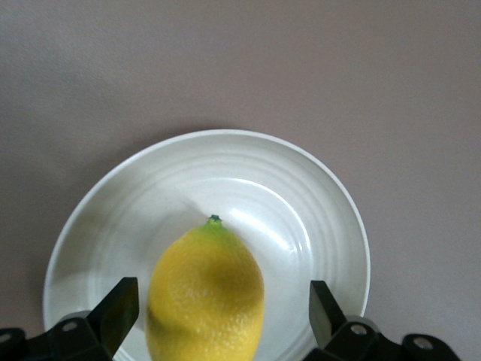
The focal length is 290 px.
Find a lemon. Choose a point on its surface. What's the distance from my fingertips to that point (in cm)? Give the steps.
Where the fingertips would meet: pixel (224, 293), depth ~ 16.4 cm
Lemon: pixel (204, 294), depth ~ 13.5 cm
Forward = object depth - fingertip depth = 13.5 - 16.4 = -2.9 cm
Right of the fingertips ~ -0.7 cm
Down from the fingertips ~ -1.1 cm
Distance = sqrt(forward**2 + right**2 + down**2) = sqrt((-2.9)**2 + (-0.7)**2 + (-1.1)**2) = 3.2 cm
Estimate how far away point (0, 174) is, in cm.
15.5
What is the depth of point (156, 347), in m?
0.136
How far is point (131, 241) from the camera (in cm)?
16.9
